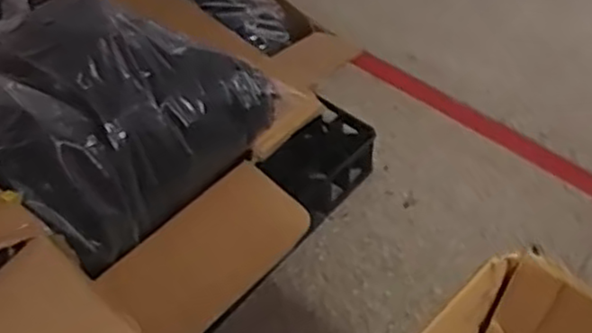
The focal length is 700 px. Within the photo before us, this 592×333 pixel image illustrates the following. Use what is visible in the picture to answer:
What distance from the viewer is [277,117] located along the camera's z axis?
1154 mm

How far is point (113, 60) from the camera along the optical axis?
3.437ft

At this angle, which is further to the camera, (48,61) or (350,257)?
(350,257)

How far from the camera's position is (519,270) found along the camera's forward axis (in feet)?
2.06

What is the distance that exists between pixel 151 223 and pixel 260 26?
0.52 m

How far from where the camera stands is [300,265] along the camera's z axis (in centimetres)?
143.2

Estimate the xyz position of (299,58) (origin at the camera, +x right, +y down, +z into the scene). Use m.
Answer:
(0.006, -0.209, 1.352)

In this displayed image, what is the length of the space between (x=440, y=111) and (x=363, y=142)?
0.30 meters

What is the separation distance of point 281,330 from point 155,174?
0.47m

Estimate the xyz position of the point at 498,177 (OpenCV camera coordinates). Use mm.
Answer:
(457, 26, 1570)

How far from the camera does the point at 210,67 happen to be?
1.07 m

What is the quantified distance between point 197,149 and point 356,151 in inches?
17.96

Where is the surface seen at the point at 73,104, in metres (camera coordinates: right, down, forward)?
(-0.306, -0.085, 0.984)

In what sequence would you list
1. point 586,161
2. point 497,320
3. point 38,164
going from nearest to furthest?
point 497,320, point 38,164, point 586,161

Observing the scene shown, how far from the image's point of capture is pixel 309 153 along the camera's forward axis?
56.88 inches

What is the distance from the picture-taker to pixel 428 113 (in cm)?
167.0

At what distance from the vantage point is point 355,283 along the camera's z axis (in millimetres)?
1406

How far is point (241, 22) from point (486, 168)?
64.7 centimetres

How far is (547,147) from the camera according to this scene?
1590 mm

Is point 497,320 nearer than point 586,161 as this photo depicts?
Yes

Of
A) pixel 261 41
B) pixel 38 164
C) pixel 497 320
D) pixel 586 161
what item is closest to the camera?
pixel 497 320

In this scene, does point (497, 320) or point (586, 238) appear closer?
point (497, 320)

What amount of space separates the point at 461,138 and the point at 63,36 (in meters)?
0.94
